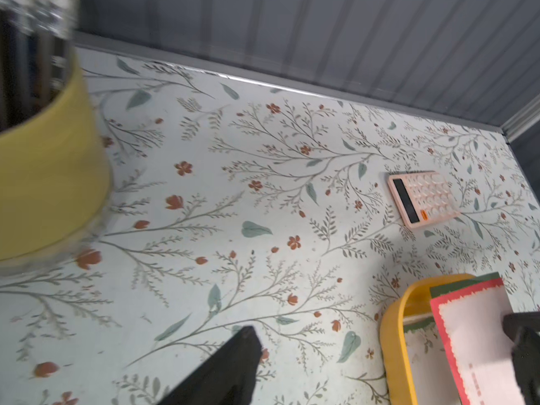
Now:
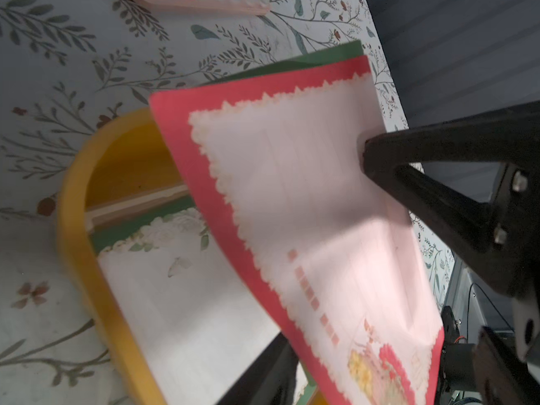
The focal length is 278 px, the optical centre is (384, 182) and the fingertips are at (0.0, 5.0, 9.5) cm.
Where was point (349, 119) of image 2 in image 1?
[495, 305]
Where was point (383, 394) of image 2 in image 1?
out of view
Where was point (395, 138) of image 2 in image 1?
[516, 316]
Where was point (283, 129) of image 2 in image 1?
[467, 310]
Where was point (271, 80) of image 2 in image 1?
[463, 290]
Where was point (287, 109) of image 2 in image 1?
[469, 301]
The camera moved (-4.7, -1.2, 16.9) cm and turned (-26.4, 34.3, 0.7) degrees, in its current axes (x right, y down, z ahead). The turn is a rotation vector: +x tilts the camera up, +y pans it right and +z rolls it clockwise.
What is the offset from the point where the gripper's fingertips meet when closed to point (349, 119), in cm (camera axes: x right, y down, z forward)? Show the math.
Same point in image 1: (495, 305)
Lens distortion: small, but non-square pixels can throw off triangulation
Estimated depth ≈ 11.1 cm
Right of the camera ≈ -1.4 cm
Down from the camera ≈ -2.3 cm
Offset = (right, down, depth) − fingertips = (-1.4, -2.3, 11.1) − (0.0, 5.0, 9.5) = (-1.4, -7.3, 1.6) cm
Between the fingers? no
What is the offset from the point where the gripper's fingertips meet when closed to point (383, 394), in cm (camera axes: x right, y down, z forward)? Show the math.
Same point in image 1: out of view, so can't triangulate
Estimated depth ≈ 11.8 cm
Right of the camera ≈ -0.1 cm
Down from the camera ≈ 8.4 cm
Offset = (right, down, depth) − fingertips = (-0.1, 8.4, 11.8) − (0.0, 5.0, 9.5) = (-0.1, 3.4, 2.3) cm
Between the fingers? no
